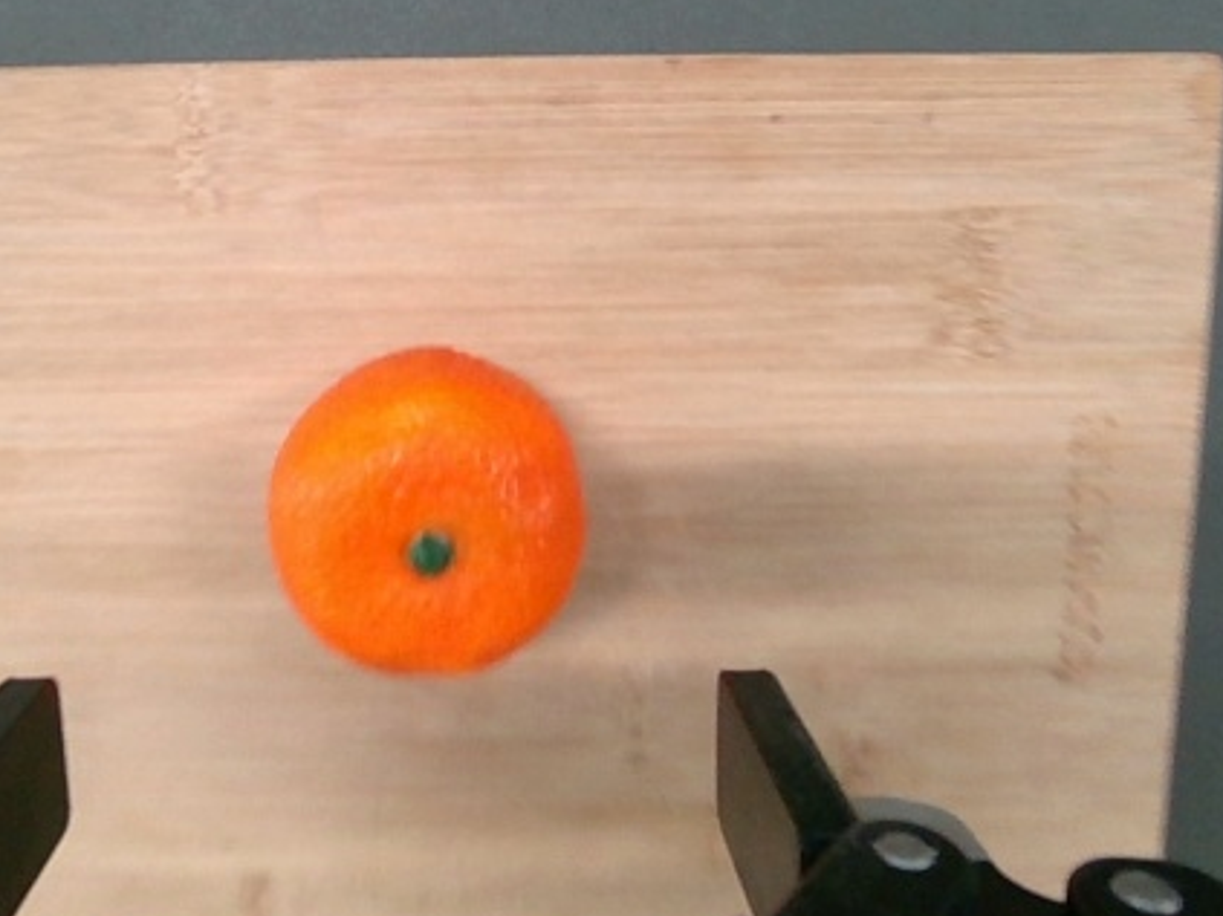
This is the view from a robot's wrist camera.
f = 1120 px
Does a rightward nudge carry the cutting board at (920, 371) toward the centre or away from the centre of the image?
[a] toward the centre
[b] away from the centre
b

Is there more horizontal room between the cutting board at (920, 371) and the left edge of the photo than between it and the right edge?
[a] yes
[b] no
a

